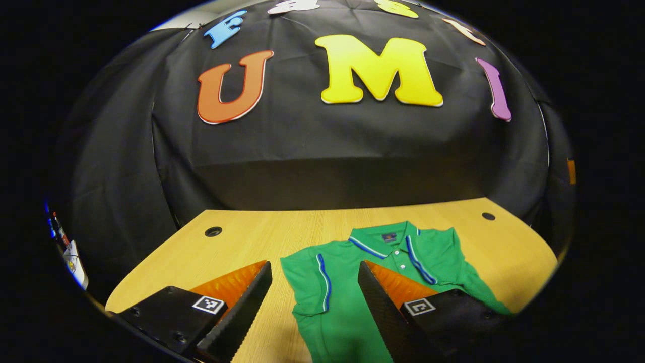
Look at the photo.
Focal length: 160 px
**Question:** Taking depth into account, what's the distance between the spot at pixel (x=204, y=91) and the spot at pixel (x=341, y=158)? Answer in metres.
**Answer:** About 0.499 metres

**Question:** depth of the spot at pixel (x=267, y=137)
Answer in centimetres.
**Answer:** About 35.8 centimetres

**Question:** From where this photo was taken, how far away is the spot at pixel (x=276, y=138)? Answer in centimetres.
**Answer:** About 35.8 centimetres

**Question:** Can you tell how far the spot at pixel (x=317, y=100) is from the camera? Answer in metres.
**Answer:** About 0.325 metres

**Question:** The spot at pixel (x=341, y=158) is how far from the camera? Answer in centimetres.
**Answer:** About 36.2 centimetres

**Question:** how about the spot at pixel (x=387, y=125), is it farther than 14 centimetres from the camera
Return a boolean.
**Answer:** True

